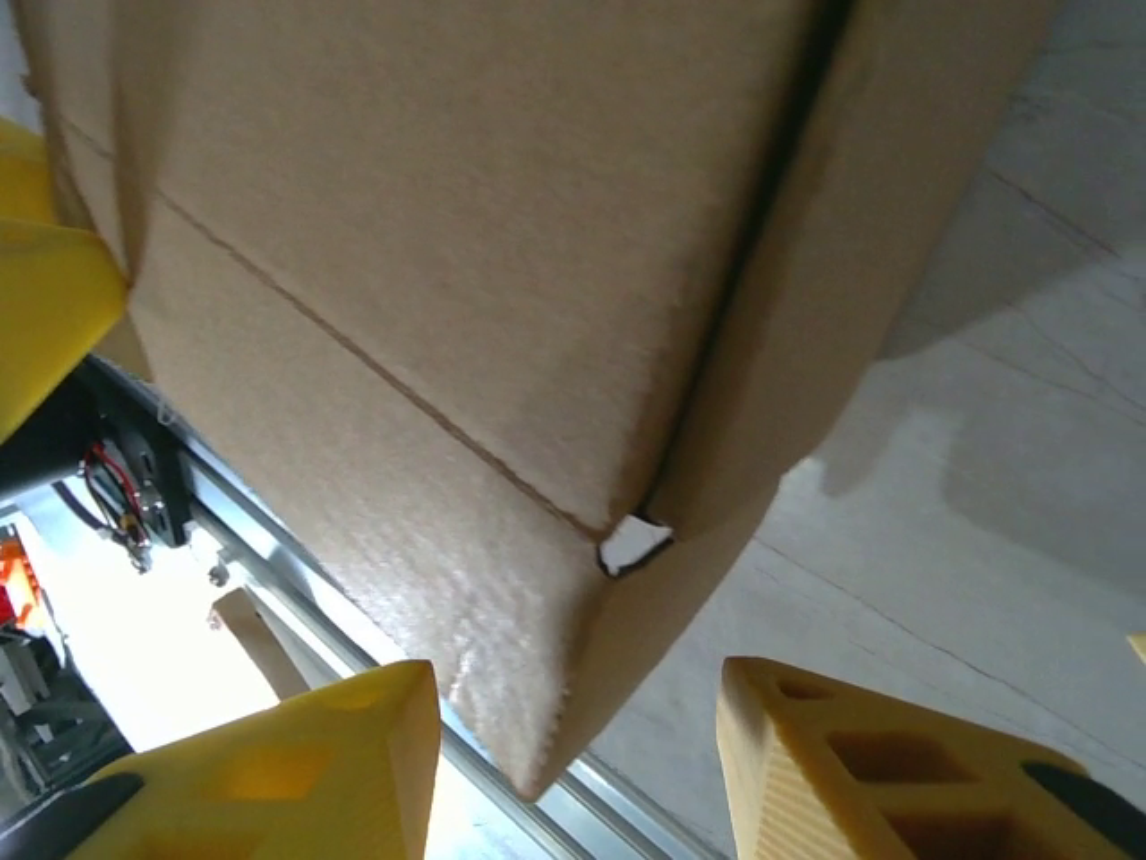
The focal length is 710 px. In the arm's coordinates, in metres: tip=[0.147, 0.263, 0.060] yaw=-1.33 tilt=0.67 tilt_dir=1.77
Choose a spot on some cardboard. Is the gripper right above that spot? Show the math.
Cardboard: at (432, 242)
Where the gripper would land: (576, 697)
Offset right in the image ~ -0.011 m
Offset up in the image ~ 0.058 m
Image right, in the arm's axes = (cos(yaw), sin(yaw)) = (cos(-1.33), sin(-1.33)) = (0.238, -0.971)
Image up, in the arm's axes = (-sin(yaw), cos(yaw)) = (0.971, 0.238)
Move = offset right * image right + offset up * image up = -0.011 * (0.238, -0.971) + 0.058 * (0.971, 0.238) = (0.054, 0.024) m
Goal = tip + move = (0.147, 0.263) + (0.054, 0.024) = (0.201, 0.287) m
Length of the move = sqrt(0.054**2 + 0.024**2) = 0.059 m
Lined up (within 0.02 m)? 0.059 >= 0.02, so no
